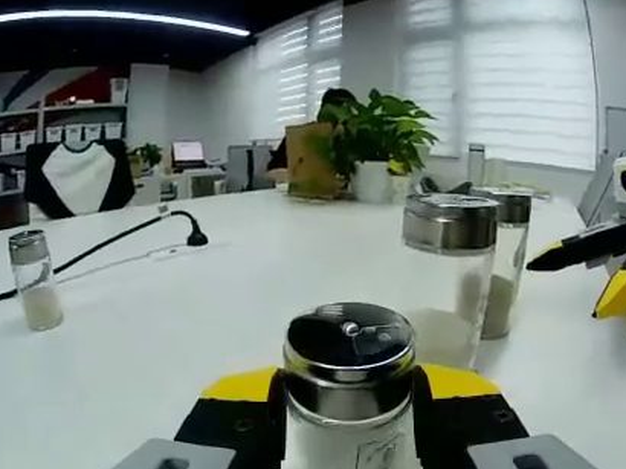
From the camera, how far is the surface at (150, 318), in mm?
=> 272 mm
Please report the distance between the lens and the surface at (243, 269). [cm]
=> 40.8 cm
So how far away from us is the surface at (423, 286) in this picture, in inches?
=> 6.3 in
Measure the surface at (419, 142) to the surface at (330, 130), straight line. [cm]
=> 30.2 cm
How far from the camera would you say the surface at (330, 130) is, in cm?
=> 96.8 cm
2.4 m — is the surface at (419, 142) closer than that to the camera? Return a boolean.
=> True
